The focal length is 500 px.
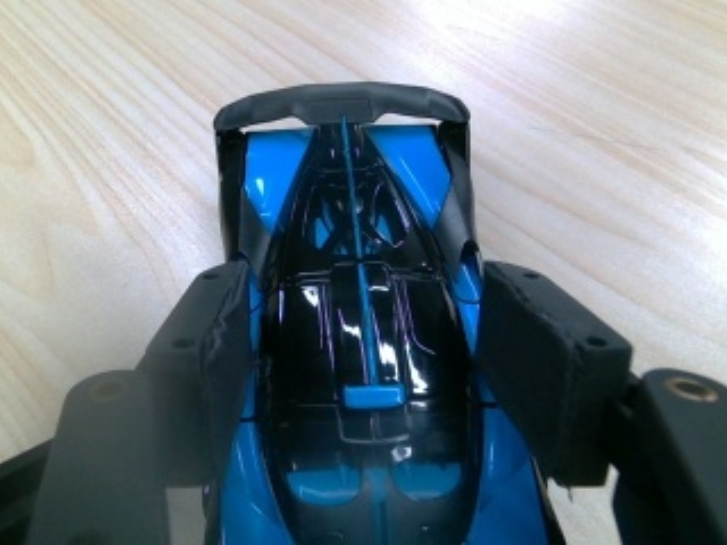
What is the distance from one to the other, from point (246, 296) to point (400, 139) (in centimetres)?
5.8

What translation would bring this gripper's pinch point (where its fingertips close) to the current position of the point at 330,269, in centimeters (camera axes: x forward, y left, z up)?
(-2.1, 0.5, 0.7)

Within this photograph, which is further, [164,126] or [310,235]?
[164,126]

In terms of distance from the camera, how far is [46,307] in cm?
13.2

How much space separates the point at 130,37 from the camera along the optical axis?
0.195m

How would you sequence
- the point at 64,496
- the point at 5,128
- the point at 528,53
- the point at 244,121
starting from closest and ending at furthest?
the point at 64,496
the point at 244,121
the point at 5,128
the point at 528,53

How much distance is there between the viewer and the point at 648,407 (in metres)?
0.064

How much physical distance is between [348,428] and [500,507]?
2.7cm

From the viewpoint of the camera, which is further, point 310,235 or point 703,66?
point 703,66

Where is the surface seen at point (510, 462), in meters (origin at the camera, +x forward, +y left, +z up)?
(0.083, -0.024, -0.031)

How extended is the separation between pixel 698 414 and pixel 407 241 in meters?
0.053

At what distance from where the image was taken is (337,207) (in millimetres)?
101

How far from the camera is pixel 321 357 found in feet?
0.278

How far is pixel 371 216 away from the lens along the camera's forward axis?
0.100 metres

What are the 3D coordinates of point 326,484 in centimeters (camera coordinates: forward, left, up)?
(8.0, 0.6, -3.4)

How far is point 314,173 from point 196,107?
0.303 feet

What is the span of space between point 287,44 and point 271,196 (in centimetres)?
11.7

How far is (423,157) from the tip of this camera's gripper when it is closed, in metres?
0.037

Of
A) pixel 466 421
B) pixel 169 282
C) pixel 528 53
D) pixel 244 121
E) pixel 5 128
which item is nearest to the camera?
pixel 466 421

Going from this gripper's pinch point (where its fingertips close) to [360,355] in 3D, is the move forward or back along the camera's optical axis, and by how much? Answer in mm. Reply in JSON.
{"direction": "back", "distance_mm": 29}

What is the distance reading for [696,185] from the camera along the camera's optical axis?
0.562 feet

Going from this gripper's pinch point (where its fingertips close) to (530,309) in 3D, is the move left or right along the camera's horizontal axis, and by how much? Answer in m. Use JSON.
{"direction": "right", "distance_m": 0.026}

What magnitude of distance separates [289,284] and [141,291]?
6.8cm

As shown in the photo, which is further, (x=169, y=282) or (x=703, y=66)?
(x=703, y=66)

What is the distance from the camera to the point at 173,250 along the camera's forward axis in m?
0.145

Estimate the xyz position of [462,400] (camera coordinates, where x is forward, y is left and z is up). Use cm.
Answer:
(8.7, -1.7, -2.2)

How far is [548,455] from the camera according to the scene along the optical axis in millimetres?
74
